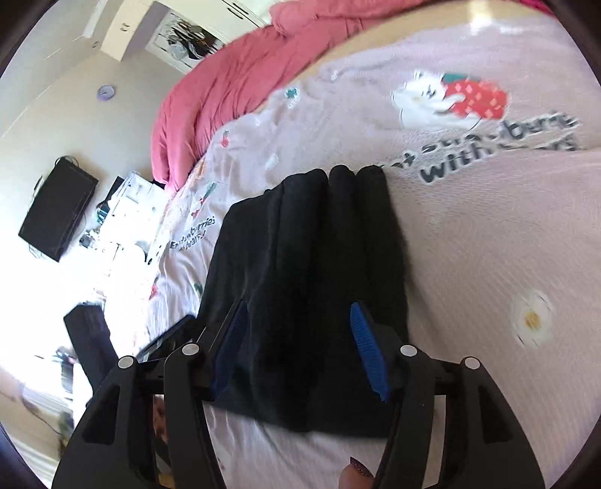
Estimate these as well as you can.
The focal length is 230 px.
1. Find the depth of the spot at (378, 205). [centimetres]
17.8cm
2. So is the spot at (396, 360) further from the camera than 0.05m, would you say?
yes
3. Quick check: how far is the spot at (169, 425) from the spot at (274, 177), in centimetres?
35.5cm
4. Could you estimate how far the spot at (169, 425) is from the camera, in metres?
0.039m
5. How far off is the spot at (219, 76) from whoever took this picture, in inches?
29.4in
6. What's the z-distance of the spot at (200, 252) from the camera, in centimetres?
43.6cm
